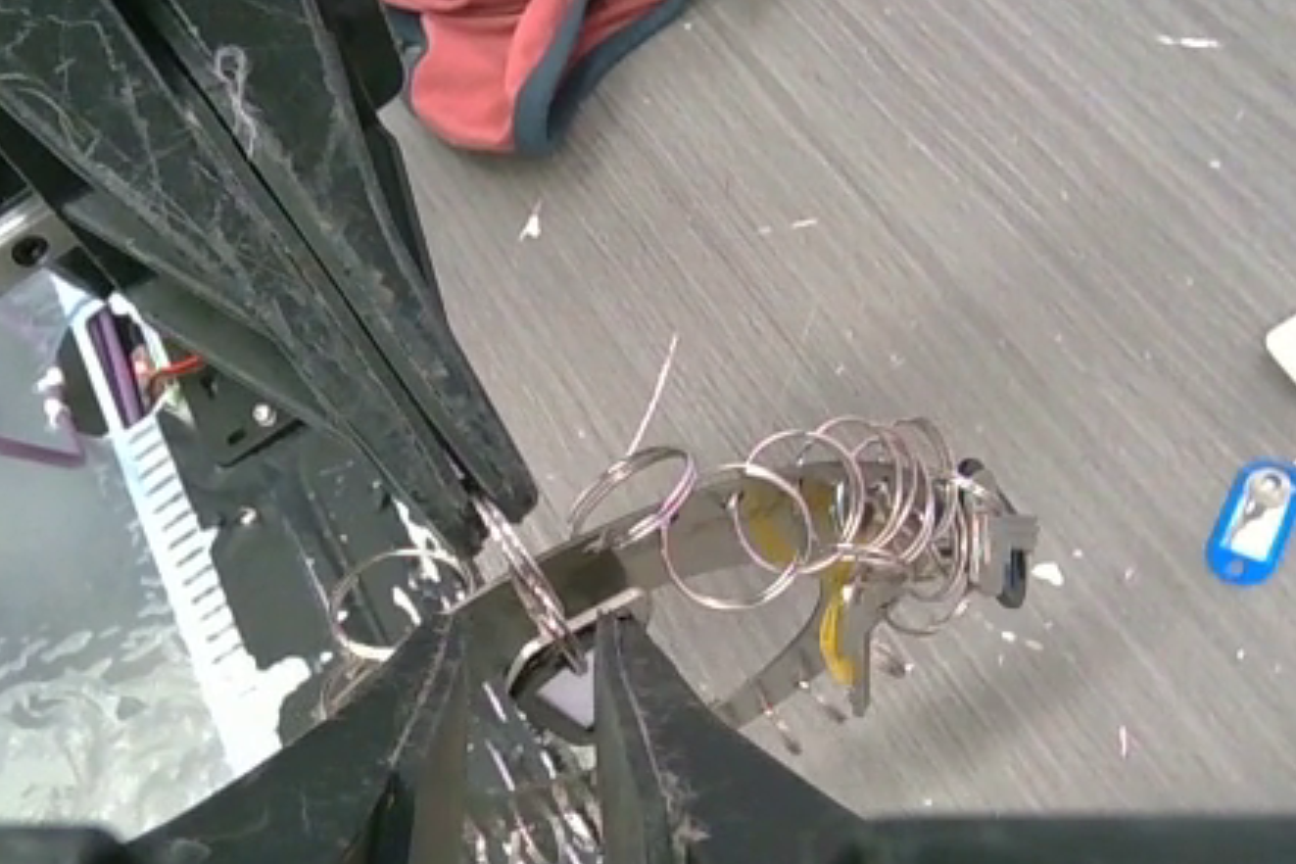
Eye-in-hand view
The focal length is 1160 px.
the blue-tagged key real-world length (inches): 2.1
